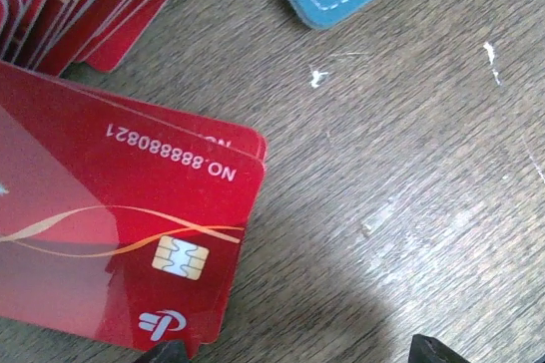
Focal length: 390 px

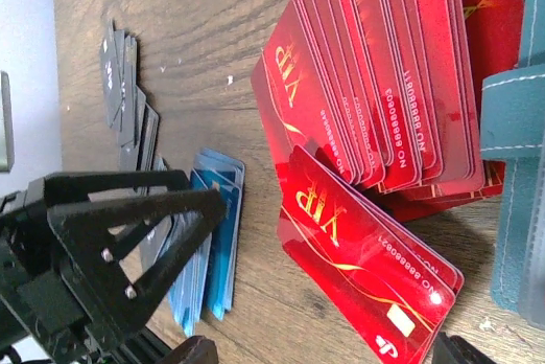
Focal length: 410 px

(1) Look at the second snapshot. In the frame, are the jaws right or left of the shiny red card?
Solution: Left.
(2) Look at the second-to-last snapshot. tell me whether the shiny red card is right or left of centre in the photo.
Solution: Left.
